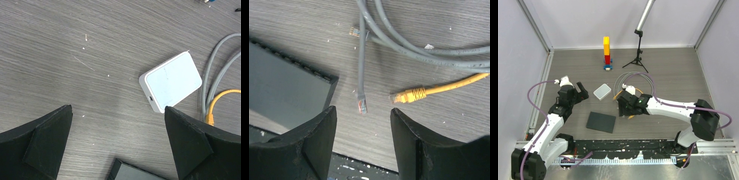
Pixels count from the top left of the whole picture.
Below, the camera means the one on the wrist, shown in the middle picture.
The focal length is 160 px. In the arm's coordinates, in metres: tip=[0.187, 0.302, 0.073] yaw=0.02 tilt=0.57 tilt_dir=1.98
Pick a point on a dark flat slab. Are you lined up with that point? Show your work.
Dark flat slab: pixel (272, 86)
Spot straight below the gripper: (375, 89)
Error right in the picture ≈ -0.133 m
Error up in the picture ≈ 0.002 m
Picture right, in the arm's axes = (cos(yaw), sin(yaw)) = (cos(0.02), sin(0.02)) = (1.000, 0.020)
Picture up, in the arm's axes = (-sin(yaw), cos(yaw)) = (-0.020, 1.000)
Move = error right × picture right + error up × picture up = -0.133 × (1.000, 0.020) + 0.002 × (-0.020, 1.000) = (-0.133, -0.001) m
Target = tip + move = (0.187, 0.302) + (-0.133, -0.001) = (0.054, 0.301) m
Length of the move = √((-0.133)² + (-0.001)²) = 0.133 m
Lined up (within 0.02 m)? 0.133 ≥ 0.02, so no
